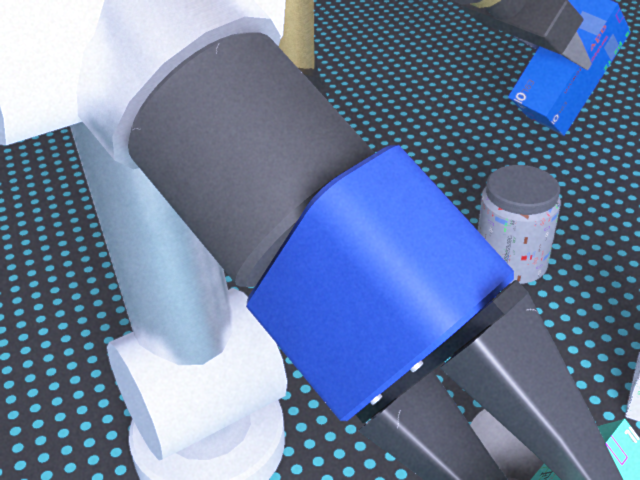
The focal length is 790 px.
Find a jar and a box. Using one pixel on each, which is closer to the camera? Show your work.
Jar: at (521, 218), depth ~ 86.8 cm
Box: at (563, 79), depth ~ 104.5 cm
Depths: 86.8 < 104.5
Closer: jar
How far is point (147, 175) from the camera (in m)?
0.306
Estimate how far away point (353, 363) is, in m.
0.287
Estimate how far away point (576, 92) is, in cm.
108.1
